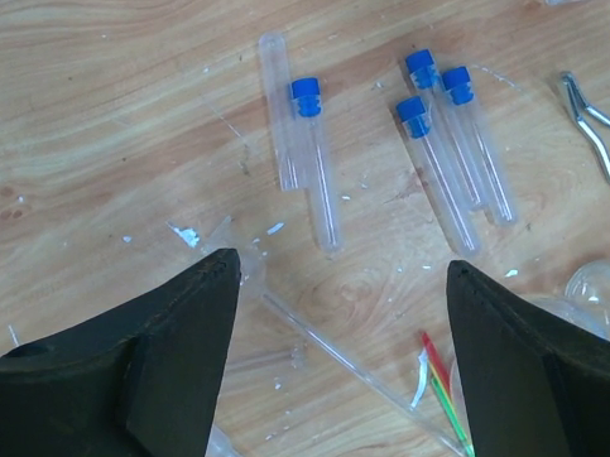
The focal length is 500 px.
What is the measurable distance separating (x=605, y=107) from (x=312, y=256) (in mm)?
176

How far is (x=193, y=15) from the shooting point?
23.7 cm

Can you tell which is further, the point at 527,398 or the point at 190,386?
the point at 190,386

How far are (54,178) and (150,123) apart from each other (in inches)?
2.03

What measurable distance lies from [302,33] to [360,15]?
0.031 meters

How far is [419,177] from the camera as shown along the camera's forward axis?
24.7 cm

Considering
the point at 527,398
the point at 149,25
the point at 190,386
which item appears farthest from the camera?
the point at 149,25

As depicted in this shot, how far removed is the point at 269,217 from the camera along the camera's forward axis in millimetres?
245

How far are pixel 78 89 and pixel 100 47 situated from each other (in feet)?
0.073

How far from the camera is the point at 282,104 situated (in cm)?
24.2

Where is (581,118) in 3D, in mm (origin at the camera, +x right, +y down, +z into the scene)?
(145, -58, 245)

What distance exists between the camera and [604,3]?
24.6cm

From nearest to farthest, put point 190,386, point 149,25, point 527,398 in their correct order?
point 527,398 < point 190,386 < point 149,25

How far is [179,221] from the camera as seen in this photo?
0.243 meters

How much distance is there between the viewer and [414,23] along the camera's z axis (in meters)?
0.242

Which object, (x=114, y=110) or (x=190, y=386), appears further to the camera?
(x=114, y=110)

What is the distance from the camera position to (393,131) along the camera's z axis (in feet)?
0.805

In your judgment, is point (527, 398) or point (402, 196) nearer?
point (527, 398)

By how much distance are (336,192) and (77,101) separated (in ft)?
0.427

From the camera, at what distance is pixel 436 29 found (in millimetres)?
243

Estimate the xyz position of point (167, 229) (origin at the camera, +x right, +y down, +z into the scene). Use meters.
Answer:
(-0.066, 0.000, 0.243)

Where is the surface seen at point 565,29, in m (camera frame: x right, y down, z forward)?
(0.138, -0.106, 0.246)

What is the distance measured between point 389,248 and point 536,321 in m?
0.156
